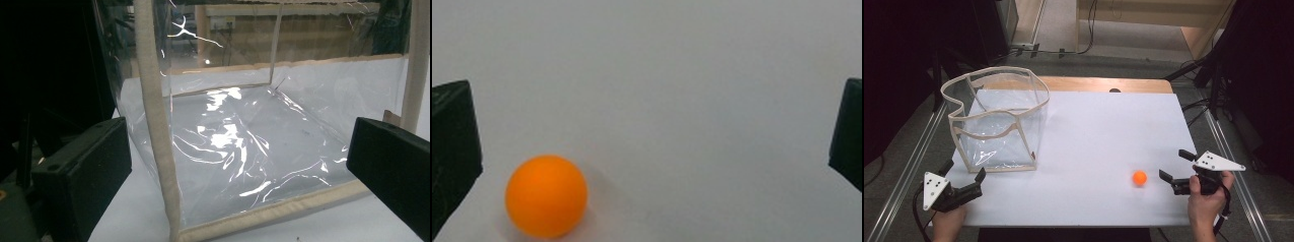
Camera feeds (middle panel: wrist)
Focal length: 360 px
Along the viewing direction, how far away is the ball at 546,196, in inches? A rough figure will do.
I'd estimate 6 in.
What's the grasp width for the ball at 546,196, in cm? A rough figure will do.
That'd be about 4 cm.
